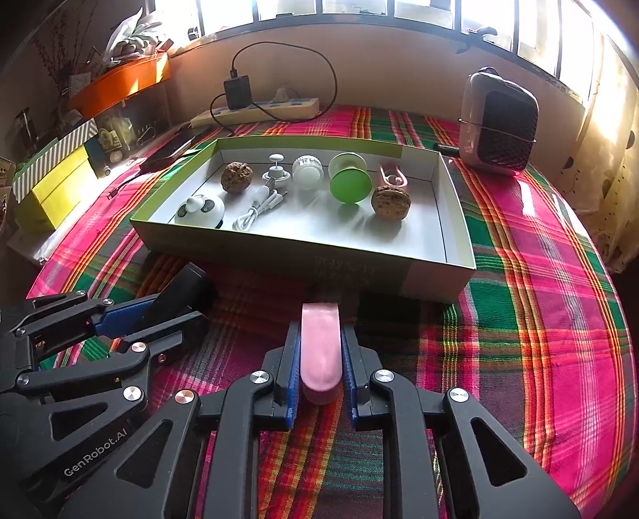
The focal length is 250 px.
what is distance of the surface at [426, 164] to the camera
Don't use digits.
two hundred six millimetres
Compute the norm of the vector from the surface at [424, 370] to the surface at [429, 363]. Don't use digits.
five millimetres
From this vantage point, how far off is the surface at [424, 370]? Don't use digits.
one hundred thirteen millimetres
